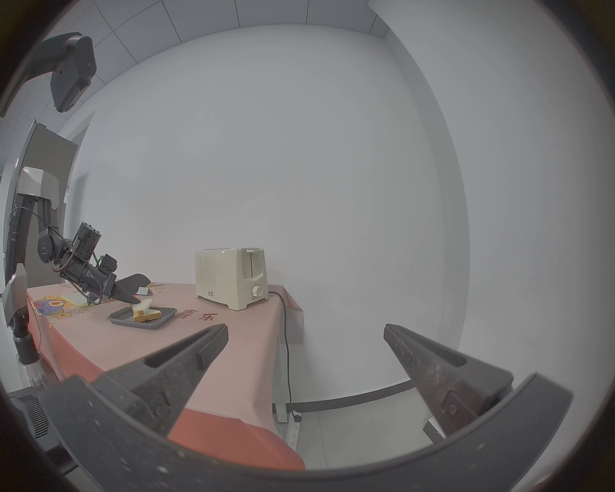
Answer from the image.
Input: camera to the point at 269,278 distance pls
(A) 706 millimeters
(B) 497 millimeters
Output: A
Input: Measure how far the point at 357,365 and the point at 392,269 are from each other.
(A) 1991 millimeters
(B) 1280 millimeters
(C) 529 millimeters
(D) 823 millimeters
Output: C
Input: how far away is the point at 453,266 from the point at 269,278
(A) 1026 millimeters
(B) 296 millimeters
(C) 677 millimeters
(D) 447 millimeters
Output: A
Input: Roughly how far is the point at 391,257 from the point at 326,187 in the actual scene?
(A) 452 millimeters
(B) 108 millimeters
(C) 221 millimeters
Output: A
